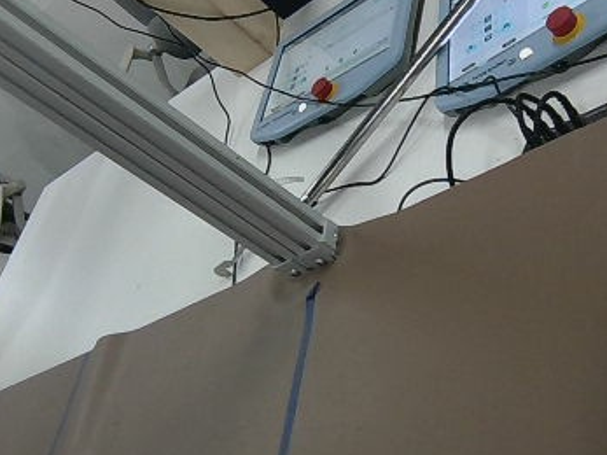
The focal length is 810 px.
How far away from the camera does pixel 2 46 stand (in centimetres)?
57.2

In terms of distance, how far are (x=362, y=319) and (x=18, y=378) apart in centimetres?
95.6

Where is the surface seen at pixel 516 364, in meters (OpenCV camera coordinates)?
(0.136, 0.088, 0.507)

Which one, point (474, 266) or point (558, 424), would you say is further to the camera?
point (474, 266)

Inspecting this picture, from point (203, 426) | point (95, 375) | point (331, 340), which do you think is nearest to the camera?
point (331, 340)

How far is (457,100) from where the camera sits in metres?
0.85

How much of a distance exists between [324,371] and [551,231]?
21.9cm

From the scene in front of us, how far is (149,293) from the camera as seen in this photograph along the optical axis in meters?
1.24

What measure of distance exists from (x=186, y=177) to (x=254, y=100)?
0.70 m

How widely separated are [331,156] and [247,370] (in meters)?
0.40

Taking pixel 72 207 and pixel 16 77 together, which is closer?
pixel 16 77

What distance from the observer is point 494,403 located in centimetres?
50.6

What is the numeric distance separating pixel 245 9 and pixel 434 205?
0.82 metres

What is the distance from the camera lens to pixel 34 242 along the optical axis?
5.882ft

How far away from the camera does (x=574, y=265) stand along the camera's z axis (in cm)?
51.3

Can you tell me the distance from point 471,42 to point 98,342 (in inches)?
21.66

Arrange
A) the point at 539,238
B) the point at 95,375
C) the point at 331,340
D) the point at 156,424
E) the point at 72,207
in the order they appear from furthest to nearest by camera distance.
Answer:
1. the point at 72,207
2. the point at 95,375
3. the point at 156,424
4. the point at 331,340
5. the point at 539,238

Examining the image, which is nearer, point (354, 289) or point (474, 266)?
point (474, 266)

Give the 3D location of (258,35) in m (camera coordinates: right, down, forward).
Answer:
(-0.076, -0.323, 1.369)

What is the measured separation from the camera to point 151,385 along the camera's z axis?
0.85m

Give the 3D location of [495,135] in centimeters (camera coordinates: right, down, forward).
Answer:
(19.8, -9.5, 81.5)

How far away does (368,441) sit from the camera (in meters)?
0.57

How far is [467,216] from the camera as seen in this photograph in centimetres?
61.8
